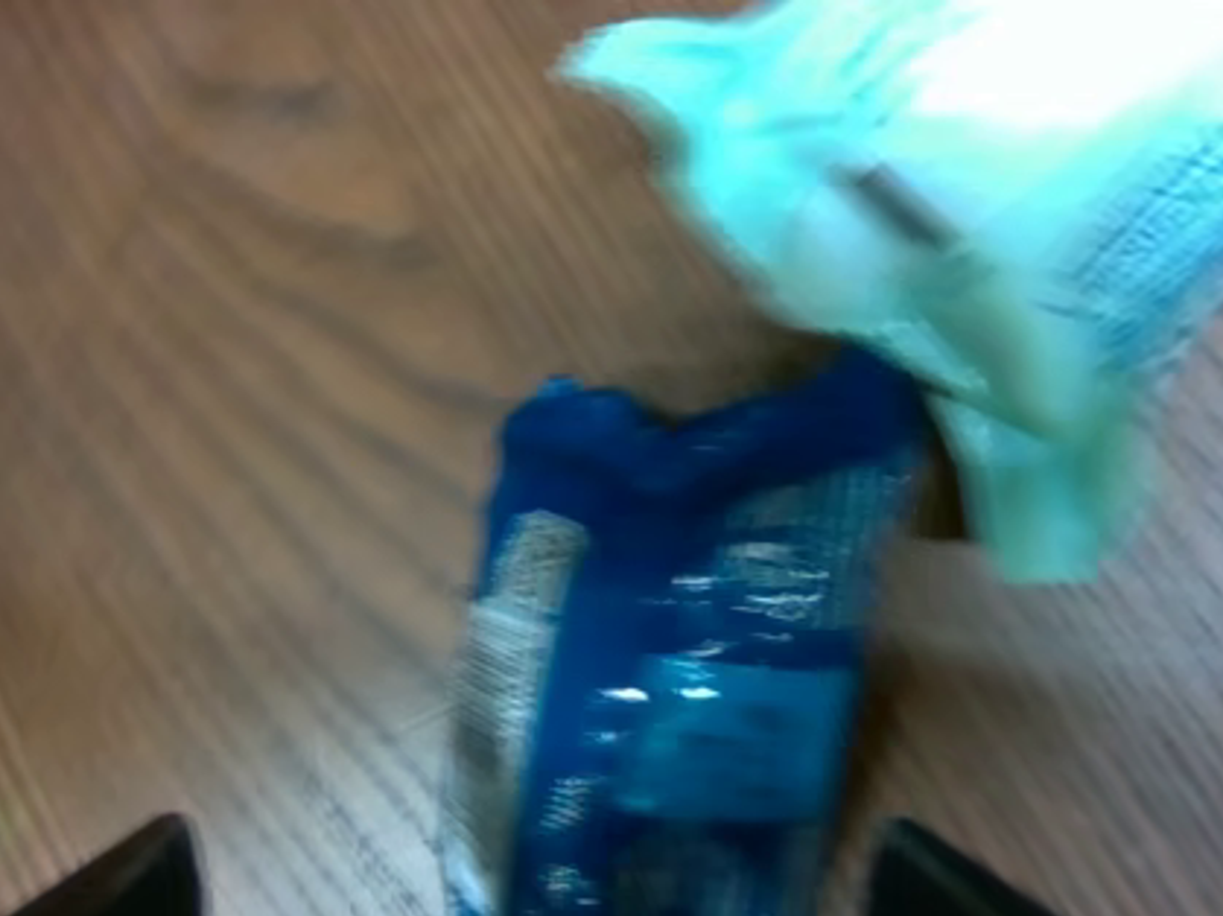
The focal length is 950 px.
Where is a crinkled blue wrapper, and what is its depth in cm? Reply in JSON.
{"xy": [658, 681], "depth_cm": 10.4}
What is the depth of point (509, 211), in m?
0.143
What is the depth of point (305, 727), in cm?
16.0
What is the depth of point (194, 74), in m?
0.162
